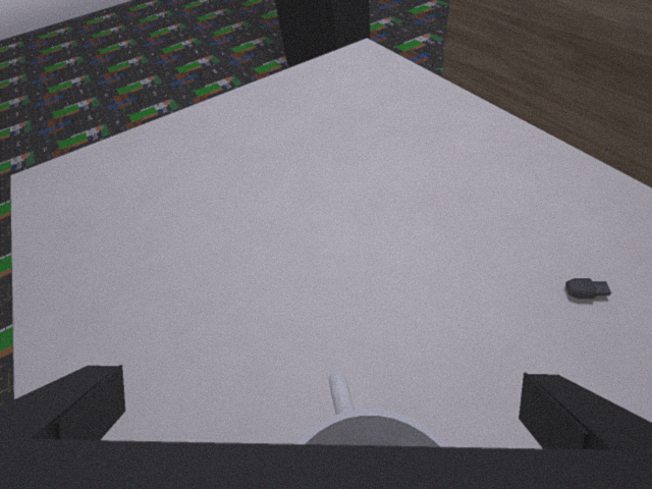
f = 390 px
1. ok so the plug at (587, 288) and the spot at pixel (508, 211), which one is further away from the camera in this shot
the spot at pixel (508, 211)
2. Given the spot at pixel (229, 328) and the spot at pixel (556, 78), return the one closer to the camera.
the spot at pixel (229, 328)
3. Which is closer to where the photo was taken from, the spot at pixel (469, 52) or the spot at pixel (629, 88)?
the spot at pixel (629, 88)
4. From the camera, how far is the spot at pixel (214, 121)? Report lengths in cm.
57.3 cm
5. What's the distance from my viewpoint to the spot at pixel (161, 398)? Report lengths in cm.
30.9 cm
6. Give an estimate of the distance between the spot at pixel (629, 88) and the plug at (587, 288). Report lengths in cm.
40.5 cm
